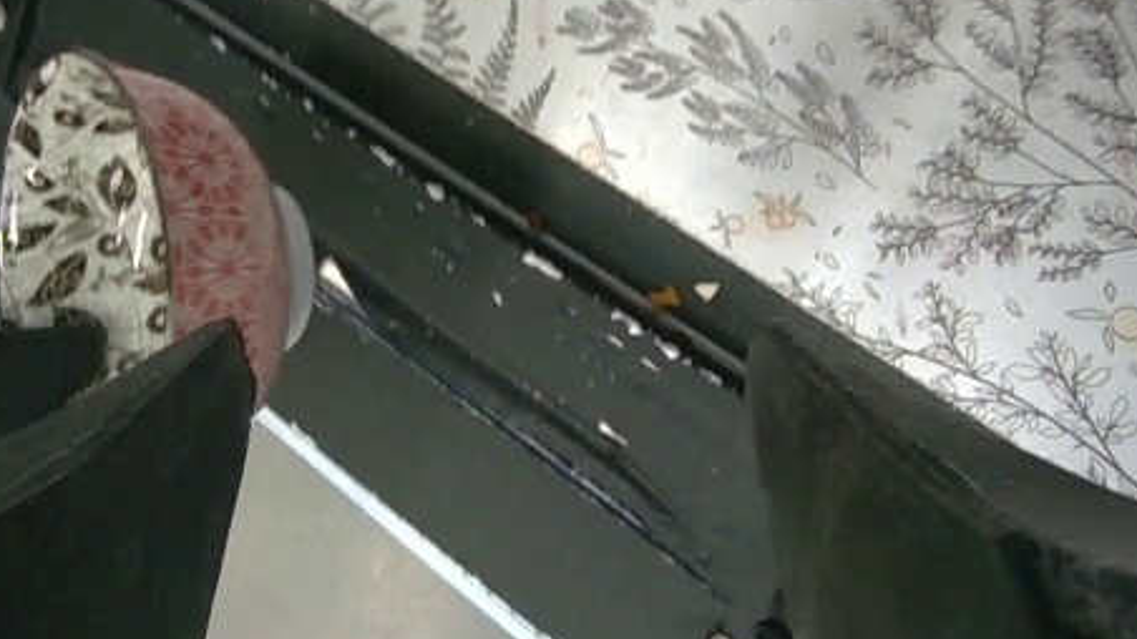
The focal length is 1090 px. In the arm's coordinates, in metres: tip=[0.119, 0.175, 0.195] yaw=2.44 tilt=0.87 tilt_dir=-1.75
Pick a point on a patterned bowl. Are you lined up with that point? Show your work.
Patterned bowl: pixel (154, 242)
Where the gripper would land if lowered straight down: (847, 172)
Error right in the image ≈ -0.106 m
Error up in the image ≈ -0.003 m
Image right, in the arm's axes = (cos(yaw), sin(yaw)) = (cos(2.44), sin(2.44)) = (-0.764, 0.645)
Image up, in the arm's axes = (-sin(yaw), cos(yaw)) = (-0.645, -0.764)
Move = error right × image right + error up × image up = -0.106 × (-0.764, 0.645) + (-0.003) × (-0.645, -0.764) = (0.083, -0.066) m
New position = tip + move = (0.119, 0.175) + (0.083, -0.066) = (0.202, 0.109) m
Distance to move = √(0.083² + (-0.066)²) = 0.106 m
Lined up (within 0.02 m)? 0.106 ≥ 0.02, so no
